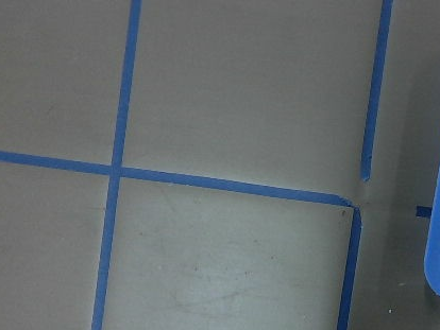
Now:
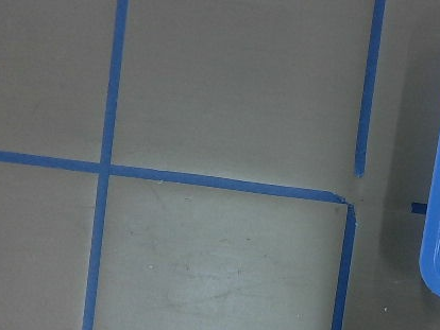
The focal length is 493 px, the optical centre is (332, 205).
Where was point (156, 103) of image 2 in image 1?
[167, 107]
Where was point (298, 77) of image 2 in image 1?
[306, 83]
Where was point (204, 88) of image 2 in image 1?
[214, 93]
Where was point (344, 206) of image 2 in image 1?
[350, 209]
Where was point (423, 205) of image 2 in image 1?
[427, 208]
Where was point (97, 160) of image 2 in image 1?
[108, 163]
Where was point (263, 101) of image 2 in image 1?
[271, 106]
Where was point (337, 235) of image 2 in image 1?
[343, 237]
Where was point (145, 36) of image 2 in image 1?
[156, 42]
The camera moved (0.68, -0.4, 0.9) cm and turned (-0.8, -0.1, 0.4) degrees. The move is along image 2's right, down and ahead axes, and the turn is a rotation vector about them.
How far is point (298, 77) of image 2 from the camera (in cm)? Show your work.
In image 1: (306, 83)
Lens distortion: small
Corrected for the turn = (306, 83) rotated by (0.8, 0.1, -0.4) degrees = (306, 76)
Disparity in x = 306 - 298 = 8 px, too small to triangulate
Depth ~ 46.8 cm
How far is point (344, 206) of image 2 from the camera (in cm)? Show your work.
In image 1: (350, 209)
Lens distortion: small
Corrected for the turn = (350, 209) rotated by (0.8, 0.1, -0.4) degrees = (351, 202)
Disparity in x = 351 - 344 = 7 px, too small to triangulate
Depth ~ 47.5 cm
